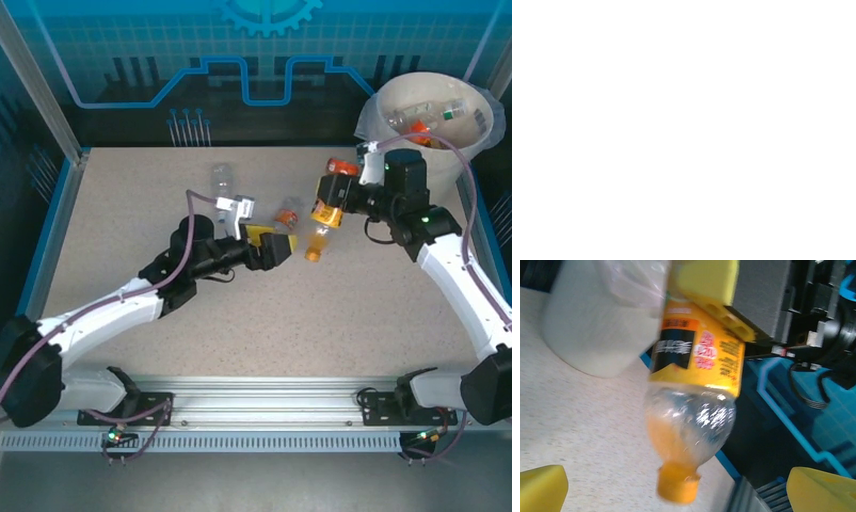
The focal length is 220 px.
Getting the TCP in line with the hanging bottle @ (693, 403) takes 1 cm right and 0 cm up.
From the fingertips, the distance to the orange cap @ (678, 488) comes to 6 cm.
In the pointing direction, the distance still to close between the jaws and the hanging bottle @ (693, 403) is 6 cm.
